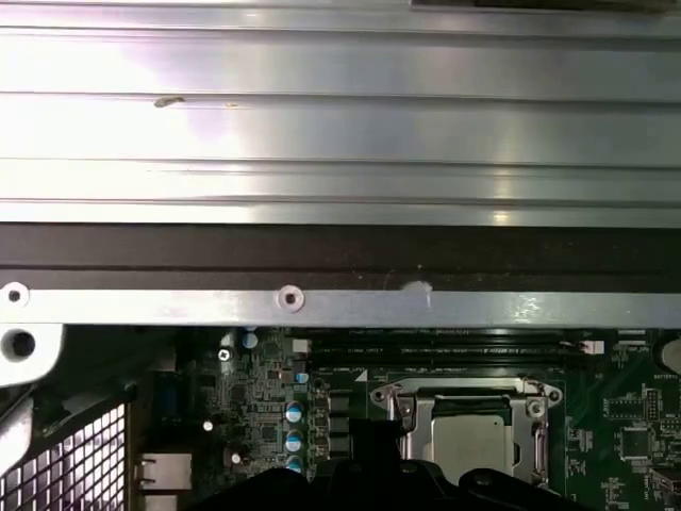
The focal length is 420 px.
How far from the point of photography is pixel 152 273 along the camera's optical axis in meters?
0.076

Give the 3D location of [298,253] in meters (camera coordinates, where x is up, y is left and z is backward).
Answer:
(0.001, 0.008, -0.076)

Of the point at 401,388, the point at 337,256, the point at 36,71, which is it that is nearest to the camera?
the point at 337,256

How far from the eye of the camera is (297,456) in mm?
221

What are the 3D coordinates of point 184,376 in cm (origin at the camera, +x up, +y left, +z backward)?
(-6.1, 8.3, -22.2)

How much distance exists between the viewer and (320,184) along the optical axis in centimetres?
26.3

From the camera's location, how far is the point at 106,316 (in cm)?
7.7

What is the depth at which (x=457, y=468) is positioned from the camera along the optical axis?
0.214m

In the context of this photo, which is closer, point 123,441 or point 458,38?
point 123,441

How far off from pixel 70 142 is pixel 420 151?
21.5 centimetres

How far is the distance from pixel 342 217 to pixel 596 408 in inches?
7.06

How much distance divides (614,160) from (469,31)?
12.0cm

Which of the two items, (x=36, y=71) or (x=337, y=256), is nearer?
(x=337, y=256)

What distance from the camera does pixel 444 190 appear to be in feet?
0.863

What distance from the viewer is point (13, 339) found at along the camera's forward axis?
79mm

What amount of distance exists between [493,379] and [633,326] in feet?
0.514

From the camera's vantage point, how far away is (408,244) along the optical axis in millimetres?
76

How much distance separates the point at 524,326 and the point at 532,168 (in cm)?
21.4

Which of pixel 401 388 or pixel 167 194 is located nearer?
pixel 401 388

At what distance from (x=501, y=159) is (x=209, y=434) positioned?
0.758ft

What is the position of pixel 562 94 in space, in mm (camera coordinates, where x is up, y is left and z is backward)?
(101, -134, -253)

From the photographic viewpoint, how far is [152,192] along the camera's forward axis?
262mm

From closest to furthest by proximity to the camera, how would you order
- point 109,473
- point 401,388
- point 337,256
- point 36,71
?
point 337,256 → point 109,473 → point 401,388 → point 36,71
